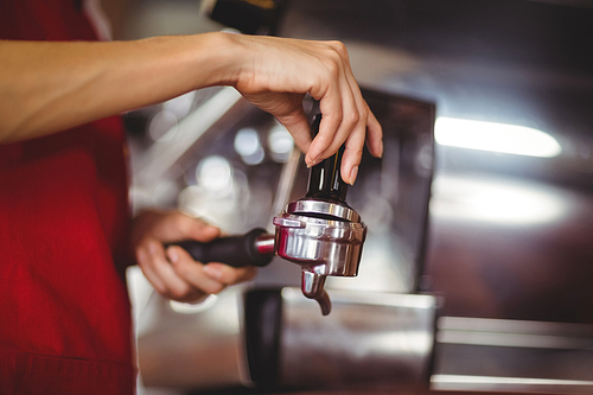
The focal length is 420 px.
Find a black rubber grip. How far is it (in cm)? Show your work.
Position in the image: (229, 250)
Edge pixels: (174, 243), (273, 254)
Span in pixels = √((273 − 174)² + (254 − 243)²) = 100 px
Real span ≈ 9.0 cm
Depth = focal length × real span / span in pixels = 420 × 9.0 / 100 = 37.8 cm
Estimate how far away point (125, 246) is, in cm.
45.3
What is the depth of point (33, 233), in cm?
31.2
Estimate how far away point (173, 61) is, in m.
0.258
